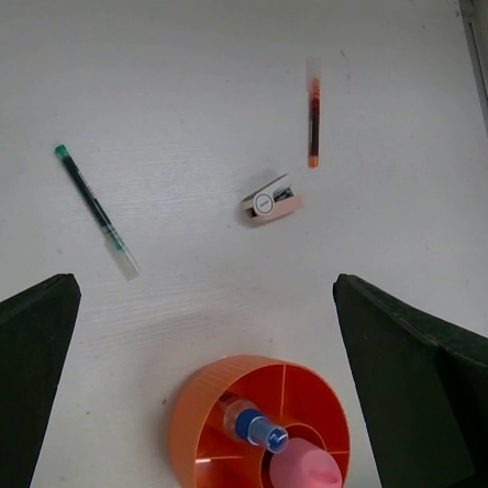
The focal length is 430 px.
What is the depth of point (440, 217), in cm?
60.1
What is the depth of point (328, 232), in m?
0.518
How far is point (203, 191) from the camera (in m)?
0.459
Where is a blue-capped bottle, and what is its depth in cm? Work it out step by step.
Location: (245, 424)
Edge pixels: (243, 441), (259, 410)
Size in pixels = √((259 − 243)² + (441 − 410)²) = 35 px
True size ≈ 2.4 cm
Distance from the camera = focal length × true size ÷ size in pixels = 430 × 2.4 ÷ 35 = 29.5 cm
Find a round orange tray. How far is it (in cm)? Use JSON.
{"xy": [211, 463], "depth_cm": 33.7}
